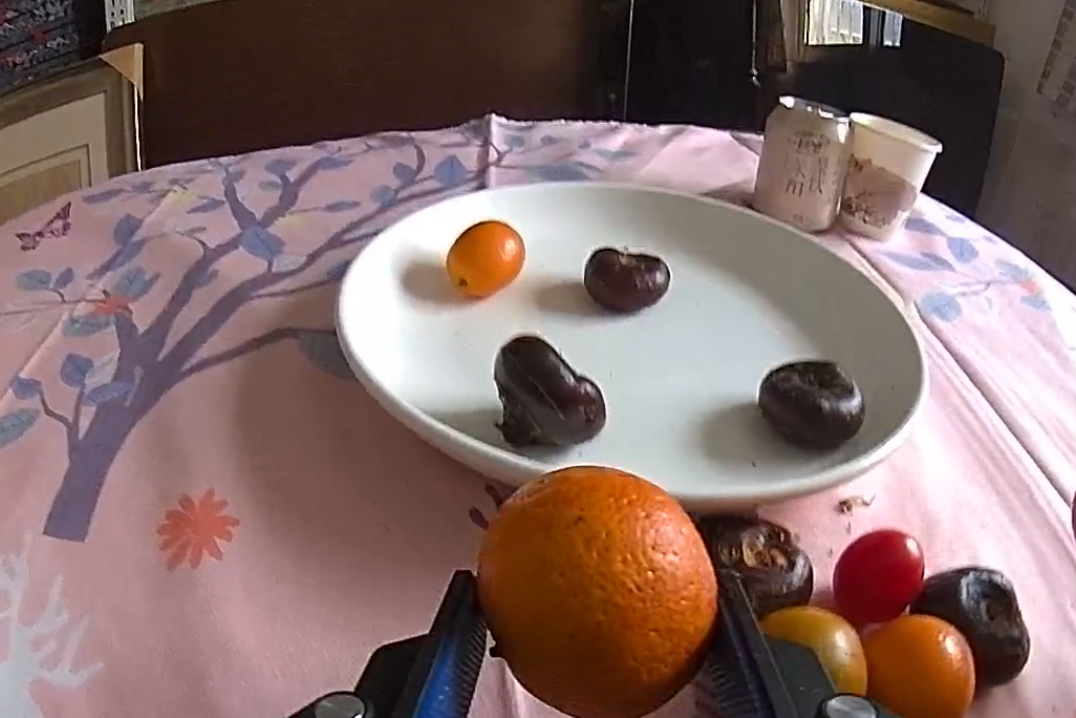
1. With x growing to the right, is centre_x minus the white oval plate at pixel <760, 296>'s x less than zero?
yes
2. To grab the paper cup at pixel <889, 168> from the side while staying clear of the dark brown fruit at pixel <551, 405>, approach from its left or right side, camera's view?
right
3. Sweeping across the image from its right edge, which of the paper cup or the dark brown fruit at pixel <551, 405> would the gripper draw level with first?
the paper cup
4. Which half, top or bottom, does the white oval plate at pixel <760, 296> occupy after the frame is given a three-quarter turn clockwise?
top
